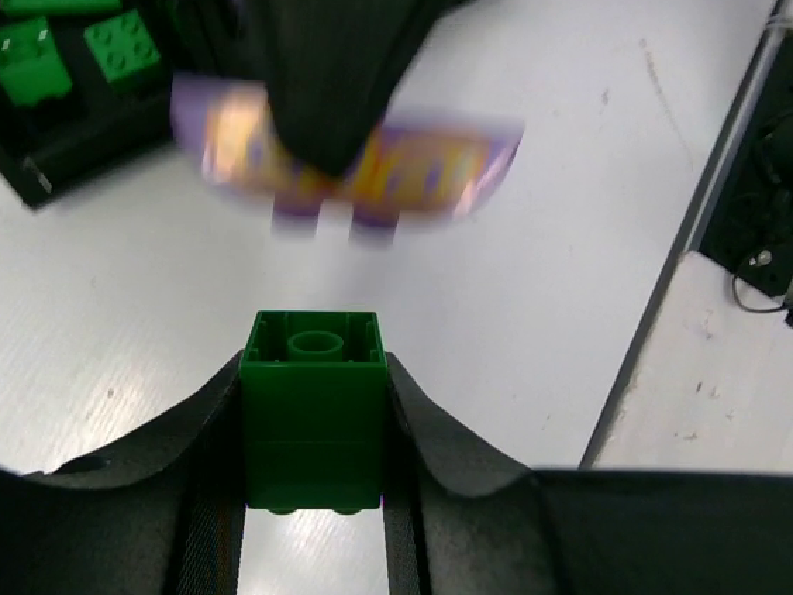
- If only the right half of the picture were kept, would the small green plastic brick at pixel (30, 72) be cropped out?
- Yes
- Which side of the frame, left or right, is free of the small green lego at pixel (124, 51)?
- Right
